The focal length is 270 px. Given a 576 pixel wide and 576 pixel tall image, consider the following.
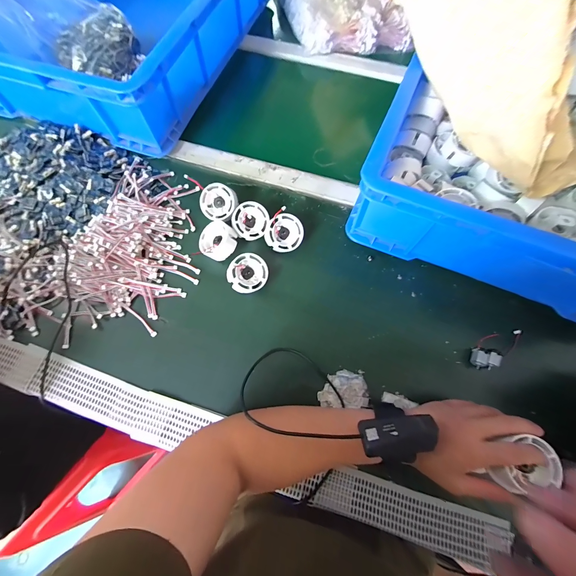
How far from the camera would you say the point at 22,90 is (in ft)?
1.505

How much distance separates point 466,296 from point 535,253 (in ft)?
0.369

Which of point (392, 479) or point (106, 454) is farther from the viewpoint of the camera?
point (106, 454)

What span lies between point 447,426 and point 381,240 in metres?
0.240

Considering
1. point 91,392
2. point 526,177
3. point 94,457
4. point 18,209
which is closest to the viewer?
point 526,177

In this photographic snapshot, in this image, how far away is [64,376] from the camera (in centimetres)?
36.0

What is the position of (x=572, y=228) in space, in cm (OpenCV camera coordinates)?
(35.1, -7.4, 32.8)

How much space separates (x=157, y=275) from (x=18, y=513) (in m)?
0.479

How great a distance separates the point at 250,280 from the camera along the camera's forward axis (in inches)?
15.05

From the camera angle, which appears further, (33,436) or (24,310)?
(33,436)

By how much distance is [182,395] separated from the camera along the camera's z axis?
13.95 inches

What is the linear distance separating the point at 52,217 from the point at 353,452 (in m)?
0.544

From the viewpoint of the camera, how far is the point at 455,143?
388 mm

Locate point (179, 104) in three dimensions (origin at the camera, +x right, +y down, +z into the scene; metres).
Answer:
(-0.192, -0.327, 0.473)

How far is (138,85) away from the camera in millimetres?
368

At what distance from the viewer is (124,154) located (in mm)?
469

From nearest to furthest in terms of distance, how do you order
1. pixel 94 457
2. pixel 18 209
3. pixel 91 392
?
pixel 91 392 → pixel 18 209 → pixel 94 457

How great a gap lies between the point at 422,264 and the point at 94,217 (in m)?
0.519

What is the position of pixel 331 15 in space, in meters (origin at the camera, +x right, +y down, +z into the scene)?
(0.091, -0.573, 0.558)

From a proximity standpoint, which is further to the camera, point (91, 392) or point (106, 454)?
point (106, 454)

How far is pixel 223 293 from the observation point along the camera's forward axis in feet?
1.296

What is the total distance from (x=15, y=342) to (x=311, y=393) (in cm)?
41.6

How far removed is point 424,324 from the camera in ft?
1.256
